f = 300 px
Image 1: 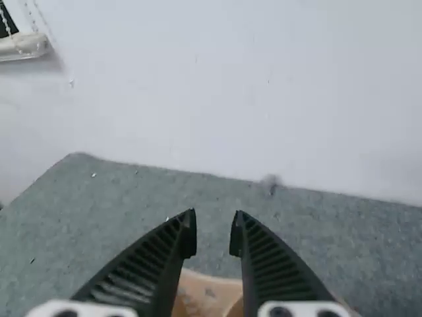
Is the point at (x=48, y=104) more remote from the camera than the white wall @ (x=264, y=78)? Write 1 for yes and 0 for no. 1
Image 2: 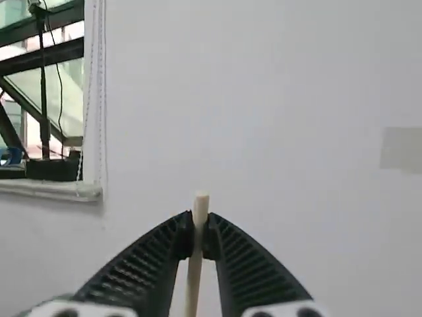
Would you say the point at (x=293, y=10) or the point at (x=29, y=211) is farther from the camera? the point at (x=29, y=211)
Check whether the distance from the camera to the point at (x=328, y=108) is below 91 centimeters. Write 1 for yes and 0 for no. 1
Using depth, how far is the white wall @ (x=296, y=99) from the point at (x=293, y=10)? around 11.9 centimeters
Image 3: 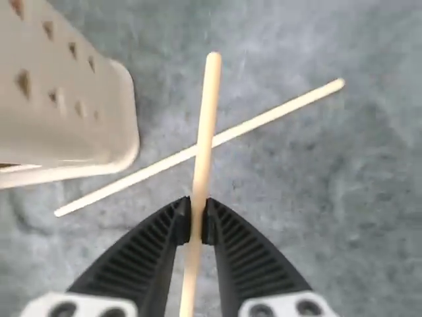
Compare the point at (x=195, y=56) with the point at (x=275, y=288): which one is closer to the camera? the point at (x=275, y=288)
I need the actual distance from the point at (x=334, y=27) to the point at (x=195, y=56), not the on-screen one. around 8.7 centimeters
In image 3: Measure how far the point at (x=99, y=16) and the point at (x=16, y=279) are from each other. around 18.2 centimeters
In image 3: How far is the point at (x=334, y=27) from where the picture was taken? around 18.1 centimeters
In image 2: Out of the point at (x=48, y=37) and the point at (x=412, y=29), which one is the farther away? the point at (x=48, y=37)
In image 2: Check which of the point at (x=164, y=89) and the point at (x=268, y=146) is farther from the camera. the point at (x=164, y=89)
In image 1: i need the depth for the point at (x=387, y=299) around 32.3 centimeters
